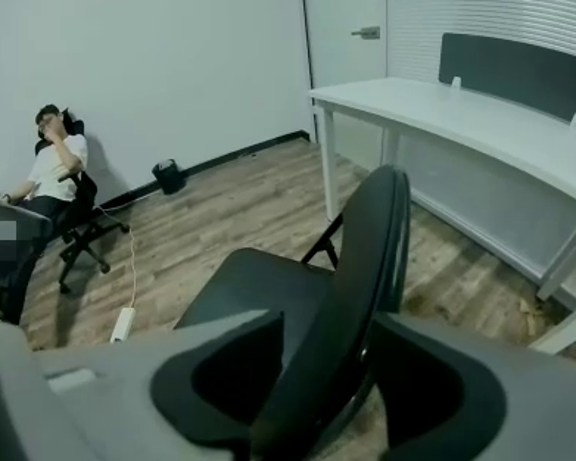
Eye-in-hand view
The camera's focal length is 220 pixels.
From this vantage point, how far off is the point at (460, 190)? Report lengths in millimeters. roughly 986mm
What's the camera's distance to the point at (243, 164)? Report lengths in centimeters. roughly 211.9cm
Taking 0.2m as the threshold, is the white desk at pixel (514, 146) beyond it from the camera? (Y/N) Y
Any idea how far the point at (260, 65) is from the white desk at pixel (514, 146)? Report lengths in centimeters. roughly 205.9cm
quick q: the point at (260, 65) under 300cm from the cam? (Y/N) Y
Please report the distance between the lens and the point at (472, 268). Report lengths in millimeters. roughly 888mm
